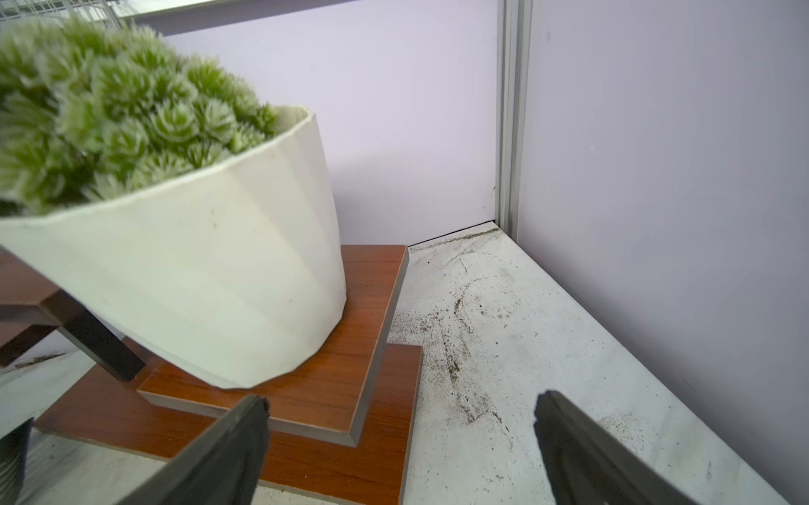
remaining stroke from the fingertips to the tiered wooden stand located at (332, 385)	0.052 m.
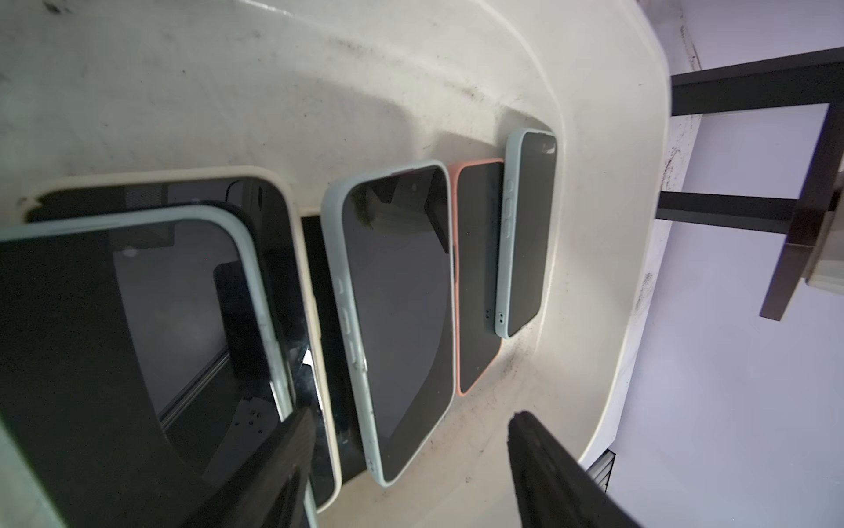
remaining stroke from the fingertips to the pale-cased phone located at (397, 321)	0.059 m.
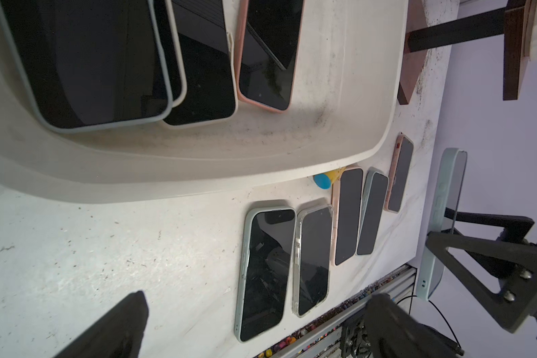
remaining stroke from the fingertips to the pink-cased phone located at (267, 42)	0.203 m.
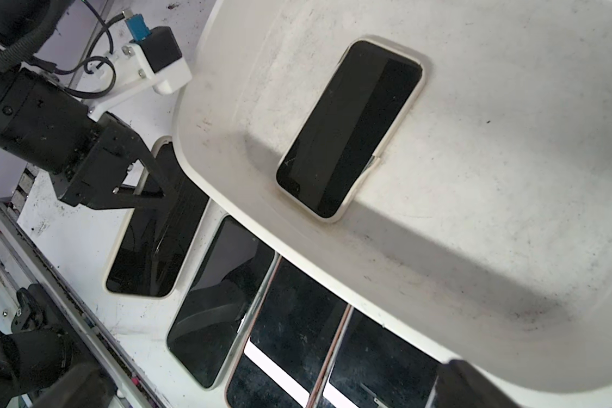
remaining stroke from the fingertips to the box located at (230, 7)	0.311 m.
